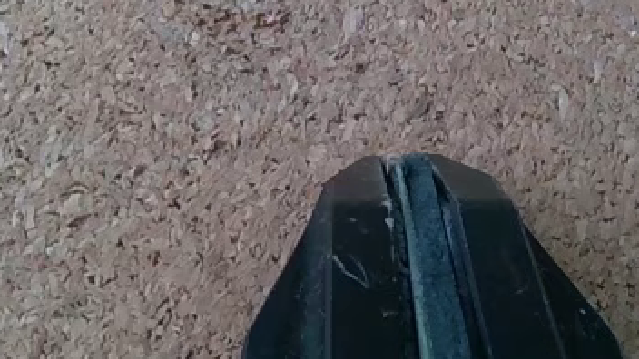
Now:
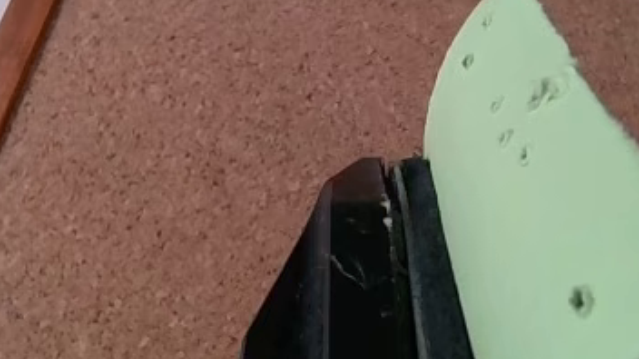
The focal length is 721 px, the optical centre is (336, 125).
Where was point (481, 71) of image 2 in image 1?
moved
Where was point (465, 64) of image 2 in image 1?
moved
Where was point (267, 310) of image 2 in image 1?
on the gripper
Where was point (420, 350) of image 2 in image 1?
on the gripper
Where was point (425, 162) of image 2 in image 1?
on the gripper
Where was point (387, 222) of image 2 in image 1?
on the gripper
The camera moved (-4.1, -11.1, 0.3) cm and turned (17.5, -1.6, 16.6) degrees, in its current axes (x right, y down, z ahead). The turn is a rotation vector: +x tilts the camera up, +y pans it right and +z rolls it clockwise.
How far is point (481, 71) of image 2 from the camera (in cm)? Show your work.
Same point in image 1: it moved, so can't triangulate
Depth: about 8.3 cm
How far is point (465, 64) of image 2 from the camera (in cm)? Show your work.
Same point in image 1: it moved, so can't triangulate
Depth: about 9.0 cm
